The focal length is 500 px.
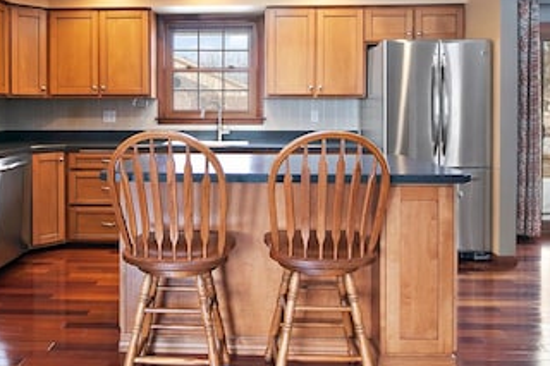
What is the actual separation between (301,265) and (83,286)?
2028 mm

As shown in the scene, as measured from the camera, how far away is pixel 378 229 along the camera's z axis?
81.2 inches

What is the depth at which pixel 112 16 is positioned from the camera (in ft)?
14.4

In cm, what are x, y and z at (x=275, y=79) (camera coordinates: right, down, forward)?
(-1, -96, 459)

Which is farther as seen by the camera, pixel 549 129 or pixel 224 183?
pixel 549 129

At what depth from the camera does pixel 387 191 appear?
1999 millimetres

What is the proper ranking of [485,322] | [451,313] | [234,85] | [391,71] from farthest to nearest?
1. [234,85]
2. [391,71]
3. [485,322]
4. [451,313]

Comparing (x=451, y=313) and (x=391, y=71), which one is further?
(x=391, y=71)

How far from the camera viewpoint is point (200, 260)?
1.99m

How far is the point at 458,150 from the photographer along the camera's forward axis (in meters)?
4.19

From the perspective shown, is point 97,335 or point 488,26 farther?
point 488,26

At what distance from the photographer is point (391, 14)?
4551 mm

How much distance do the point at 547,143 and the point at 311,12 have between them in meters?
2.61

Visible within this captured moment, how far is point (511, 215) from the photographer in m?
4.22

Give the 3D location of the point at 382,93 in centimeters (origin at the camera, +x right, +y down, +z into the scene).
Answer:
(87, -76, 423)

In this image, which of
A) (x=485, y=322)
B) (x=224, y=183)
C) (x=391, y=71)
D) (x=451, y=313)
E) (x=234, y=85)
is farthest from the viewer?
(x=234, y=85)

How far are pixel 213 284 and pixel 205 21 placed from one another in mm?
3315

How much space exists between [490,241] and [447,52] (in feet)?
5.11

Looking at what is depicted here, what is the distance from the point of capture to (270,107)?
4.90 metres

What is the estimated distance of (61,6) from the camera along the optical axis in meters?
4.37

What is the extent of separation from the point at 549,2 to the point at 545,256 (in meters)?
2.34

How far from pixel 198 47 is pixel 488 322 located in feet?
11.3

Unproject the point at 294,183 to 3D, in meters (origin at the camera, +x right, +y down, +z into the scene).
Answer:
(0.08, -0.01, 2.33)
